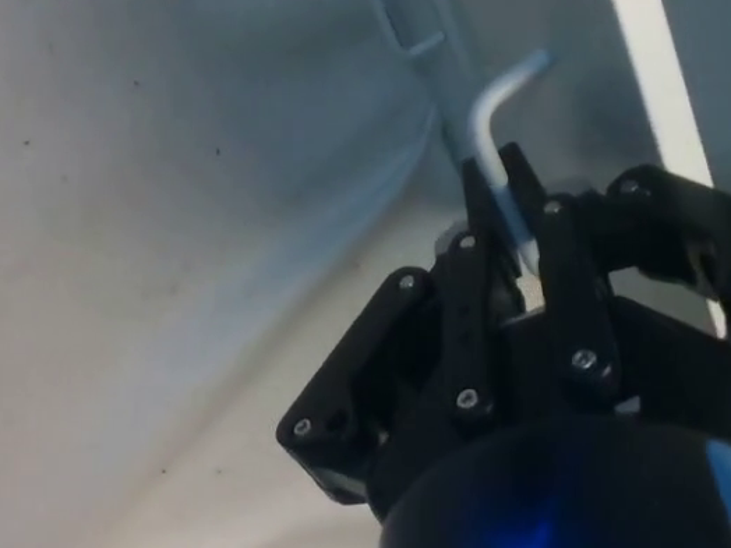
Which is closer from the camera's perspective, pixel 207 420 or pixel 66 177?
pixel 66 177

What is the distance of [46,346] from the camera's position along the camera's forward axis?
1.643 ft

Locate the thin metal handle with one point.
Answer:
(483, 126)

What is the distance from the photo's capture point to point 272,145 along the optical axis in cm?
51.1

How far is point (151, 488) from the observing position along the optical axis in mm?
561

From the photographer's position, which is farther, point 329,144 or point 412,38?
point 329,144

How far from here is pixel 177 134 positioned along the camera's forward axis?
1.598 ft

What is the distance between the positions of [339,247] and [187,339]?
0.112 metres

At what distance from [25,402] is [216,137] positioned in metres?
0.192

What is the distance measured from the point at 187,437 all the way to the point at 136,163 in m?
0.184

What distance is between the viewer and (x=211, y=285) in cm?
52.7

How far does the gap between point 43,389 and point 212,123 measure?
18.6 cm

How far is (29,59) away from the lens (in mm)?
445

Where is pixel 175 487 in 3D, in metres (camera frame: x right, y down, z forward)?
(-0.127, 0.143, 0.567)

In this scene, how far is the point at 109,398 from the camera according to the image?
0.527 metres

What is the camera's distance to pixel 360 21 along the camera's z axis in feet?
1.652

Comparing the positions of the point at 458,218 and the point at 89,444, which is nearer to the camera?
the point at 89,444

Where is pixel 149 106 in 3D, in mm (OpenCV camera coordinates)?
(-118, -91, 476)
